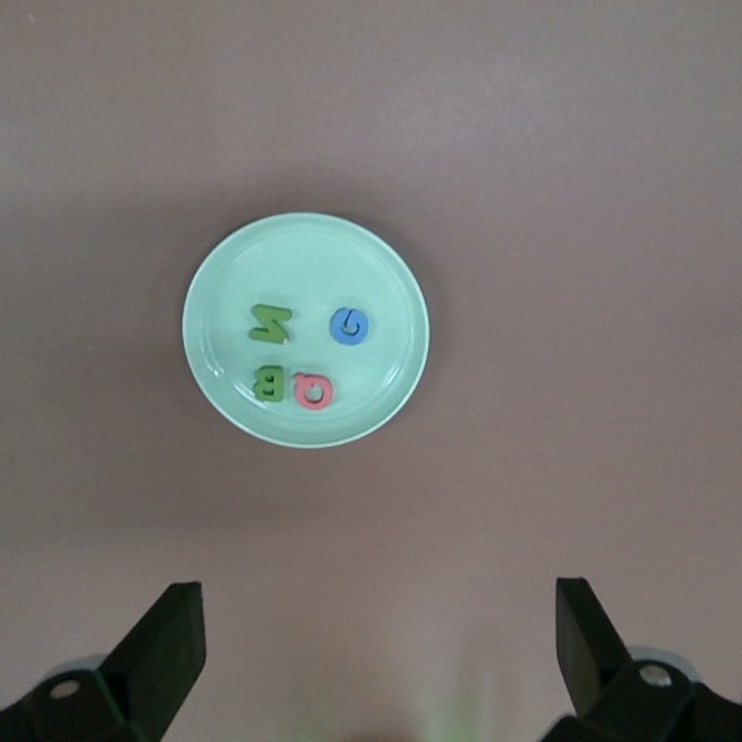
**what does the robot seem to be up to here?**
maybe picking up or placing small letters

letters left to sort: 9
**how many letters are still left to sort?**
there are 9 letters left to sort.

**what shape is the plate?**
round

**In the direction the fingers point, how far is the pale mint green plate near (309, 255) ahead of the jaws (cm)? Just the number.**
34

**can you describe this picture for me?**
a mint green plate holding four small colored letter pieces sits on a plain brownish surface, with two black gripper fingers at the bottom edge.

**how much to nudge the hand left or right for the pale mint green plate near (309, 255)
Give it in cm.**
7 to the left

